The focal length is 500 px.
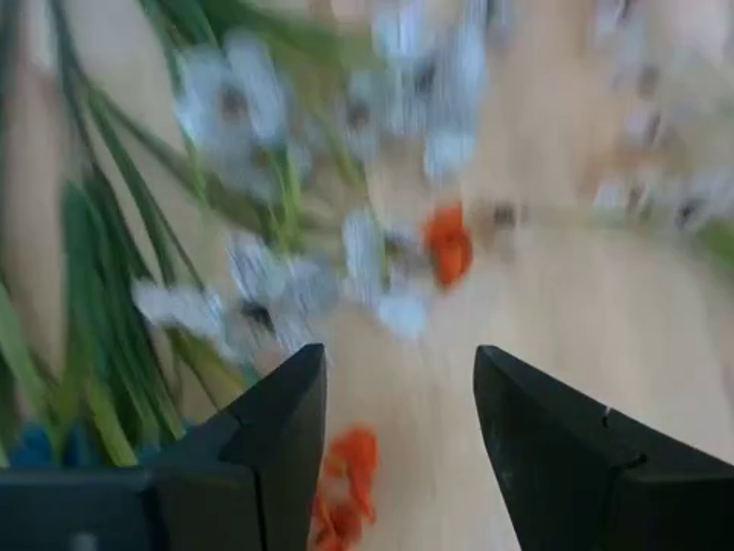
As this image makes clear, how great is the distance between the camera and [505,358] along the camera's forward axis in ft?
0.32

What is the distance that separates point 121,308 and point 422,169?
133mm

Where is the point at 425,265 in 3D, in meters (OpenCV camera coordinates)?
(0.024, -0.004, 0.205)

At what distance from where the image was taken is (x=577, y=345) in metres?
0.21

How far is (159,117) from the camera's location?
8.22 inches

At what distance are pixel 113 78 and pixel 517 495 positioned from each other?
0.726 ft

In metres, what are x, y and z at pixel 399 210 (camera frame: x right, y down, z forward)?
(0.014, -0.027, 0.211)

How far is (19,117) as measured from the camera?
0.681 feet

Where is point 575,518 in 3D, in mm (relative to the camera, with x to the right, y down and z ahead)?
(28, 33, 67)

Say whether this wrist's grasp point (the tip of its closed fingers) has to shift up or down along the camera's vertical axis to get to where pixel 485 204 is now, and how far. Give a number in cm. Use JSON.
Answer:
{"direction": "up", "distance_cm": 5.1}

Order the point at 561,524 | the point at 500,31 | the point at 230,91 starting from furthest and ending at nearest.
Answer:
the point at 500,31, the point at 230,91, the point at 561,524

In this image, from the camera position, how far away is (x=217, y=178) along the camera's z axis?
205 millimetres

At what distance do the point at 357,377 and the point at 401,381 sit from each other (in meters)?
0.02

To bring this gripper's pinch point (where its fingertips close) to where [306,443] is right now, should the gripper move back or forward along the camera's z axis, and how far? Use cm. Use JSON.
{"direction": "back", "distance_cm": 2.8}

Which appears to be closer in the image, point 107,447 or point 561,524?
point 561,524

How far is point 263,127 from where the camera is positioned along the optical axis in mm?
165

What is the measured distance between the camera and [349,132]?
203 millimetres

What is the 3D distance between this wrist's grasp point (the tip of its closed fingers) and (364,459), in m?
0.10

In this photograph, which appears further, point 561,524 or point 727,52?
point 727,52

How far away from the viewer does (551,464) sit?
0.07 metres

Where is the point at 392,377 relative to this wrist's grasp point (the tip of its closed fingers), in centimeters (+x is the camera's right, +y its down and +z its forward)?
(0.2, 2.1, 9.3)

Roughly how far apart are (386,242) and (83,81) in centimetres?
14.7

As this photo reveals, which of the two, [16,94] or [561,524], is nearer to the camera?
[561,524]

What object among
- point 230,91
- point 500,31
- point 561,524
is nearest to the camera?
point 561,524

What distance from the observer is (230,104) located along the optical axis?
15.9cm

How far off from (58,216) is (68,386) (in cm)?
7.1

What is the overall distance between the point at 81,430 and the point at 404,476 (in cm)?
12.6
